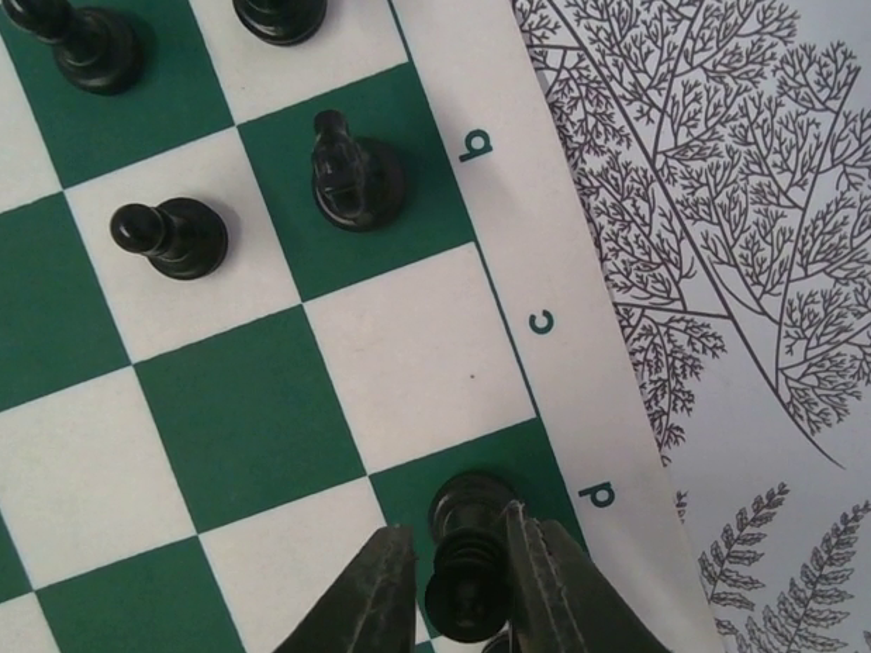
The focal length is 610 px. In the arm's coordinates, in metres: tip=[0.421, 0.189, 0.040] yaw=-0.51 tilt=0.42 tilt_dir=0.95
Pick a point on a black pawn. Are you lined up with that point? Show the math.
Black pawn: at (175, 232)
Spot straight below the gripper: (473, 558)
Error right in the image: about -0.052 m
Error up in the image: about 0.054 m
Image right, in the arm's axes = (cos(yaw), sin(yaw)) = (cos(-0.51), sin(-0.51)) = (0.873, -0.488)
Image up, in the arm's axes = (-sin(yaw), cos(yaw)) = (0.488, 0.873)
Move = error right * image right + error up * image up = -0.052 * (0.873, -0.488) + 0.054 * (0.488, 0.873) = (-0.019, 0.073) m
Goal = tip + move = (0.421, 0.189) + (-0.019, 0.073) = (0.402, 0.262) m
Distance to move = sqrt((-0.019)^2 + 0.073^2) = 0.075 m
Lined up (within 0.02 m)? 0.075 >= 0.02, so no
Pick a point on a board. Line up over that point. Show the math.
Board: at (149, 439)
Spot straight below the gripper: (473, 558)
Error right in the image: about -0.065 m
Error up in the image: about 0.014 m
Image right, in the arm's axes = (cos(yaw), sin(yaw)) = (cos(-0.51), sin(-0.51)) = (0.873, -0.488)
Image up, in the arm's axes = (-sin(yaw), cos(yaw)) = (0.488, 0.873)
Move = error right * image right + error up * image up = -0.065 * (0.873, -0.488) + 0.014 * (0.488, 0.873) = (-0.050, 0.044) m
Goal = tip + move = (0.421, 0.189) + (-0.050, 0.044) = (0.371, 0.233) m
Distance to move = sqrt((-0.050)^2 + 0.044^2) = 0.067 m
Lined up before the move (within 0.02 m)? 0.067 >= 0.02, so no
